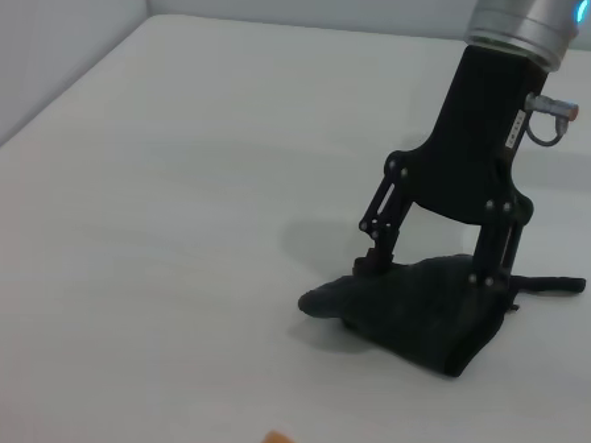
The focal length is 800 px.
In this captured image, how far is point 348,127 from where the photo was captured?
0.721 meters

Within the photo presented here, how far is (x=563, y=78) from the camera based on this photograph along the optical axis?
81.7 cm

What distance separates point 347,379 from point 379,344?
1.37 inches

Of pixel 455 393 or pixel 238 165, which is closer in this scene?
pixel 455 393

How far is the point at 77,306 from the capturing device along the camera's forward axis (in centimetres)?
51.0

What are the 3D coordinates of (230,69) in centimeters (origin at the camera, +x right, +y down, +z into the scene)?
(-6.6, -15.5, 82.1)

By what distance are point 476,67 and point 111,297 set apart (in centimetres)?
26.7

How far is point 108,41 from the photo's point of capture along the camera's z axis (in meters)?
0.852

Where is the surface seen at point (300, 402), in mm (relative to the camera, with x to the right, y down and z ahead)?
(3, 101, 444)

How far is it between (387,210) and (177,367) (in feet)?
0.506

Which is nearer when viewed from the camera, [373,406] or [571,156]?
[373,406]

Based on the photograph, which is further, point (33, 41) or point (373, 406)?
point (33, 41)

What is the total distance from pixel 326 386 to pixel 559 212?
0.854 feet

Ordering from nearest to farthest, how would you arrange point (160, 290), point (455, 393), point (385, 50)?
point (455, 393), point (160, 290), point (385, 50)

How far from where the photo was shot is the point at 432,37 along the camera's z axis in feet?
2.959

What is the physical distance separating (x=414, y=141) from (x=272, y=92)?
157mm

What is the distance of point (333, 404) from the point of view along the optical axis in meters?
0.444

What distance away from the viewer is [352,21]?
35.74 inches

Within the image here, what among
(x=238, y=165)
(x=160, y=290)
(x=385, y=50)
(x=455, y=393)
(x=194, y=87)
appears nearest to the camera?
(x=455, y=393)

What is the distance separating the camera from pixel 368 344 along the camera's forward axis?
48.4 cm

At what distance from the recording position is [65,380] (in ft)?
1.496

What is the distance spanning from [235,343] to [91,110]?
34.3cm

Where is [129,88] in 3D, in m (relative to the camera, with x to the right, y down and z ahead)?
(-0.159, -0.127, 0.777)
